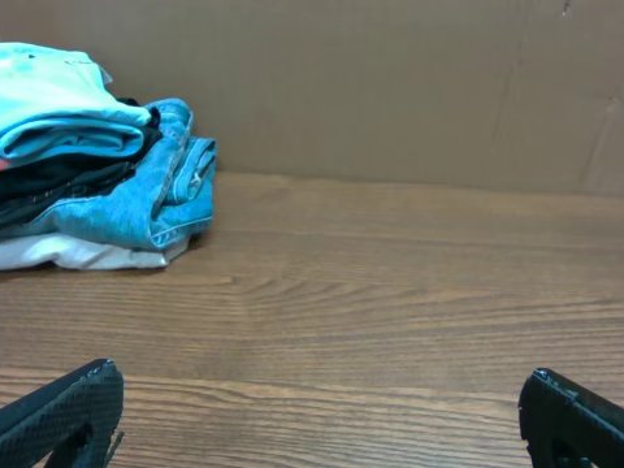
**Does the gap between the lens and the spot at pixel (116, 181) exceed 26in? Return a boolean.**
false

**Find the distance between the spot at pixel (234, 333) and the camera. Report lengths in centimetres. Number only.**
34.4

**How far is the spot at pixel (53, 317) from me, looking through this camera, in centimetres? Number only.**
35.1

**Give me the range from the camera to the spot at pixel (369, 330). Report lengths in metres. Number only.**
0.351

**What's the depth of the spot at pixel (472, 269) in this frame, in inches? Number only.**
17.0

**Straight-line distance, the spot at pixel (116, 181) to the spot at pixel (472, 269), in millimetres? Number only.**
361

